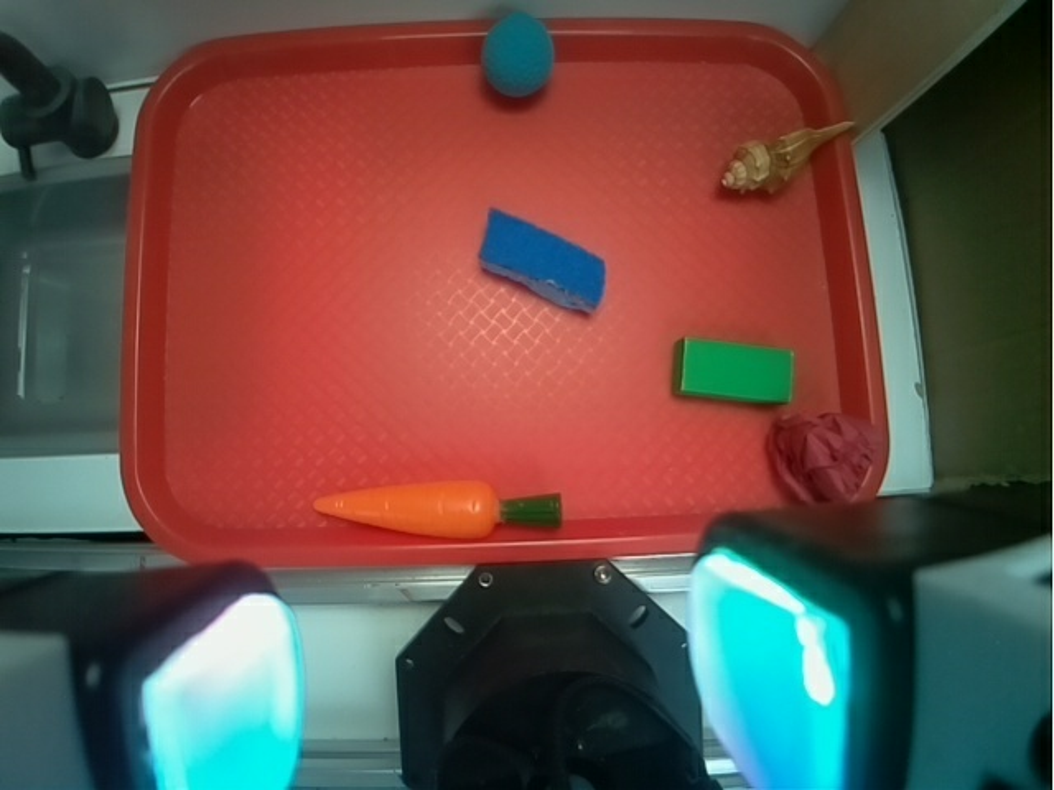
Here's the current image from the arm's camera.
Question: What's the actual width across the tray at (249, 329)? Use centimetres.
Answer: 24.7 centimetres

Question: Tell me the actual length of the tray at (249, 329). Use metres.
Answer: 0.388 metres

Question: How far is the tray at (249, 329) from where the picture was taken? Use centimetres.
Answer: 28.0 centimetres

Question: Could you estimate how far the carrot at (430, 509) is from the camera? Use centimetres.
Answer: 26.0 centimetres

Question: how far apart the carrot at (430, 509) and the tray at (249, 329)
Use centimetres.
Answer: 13.4 centimetres

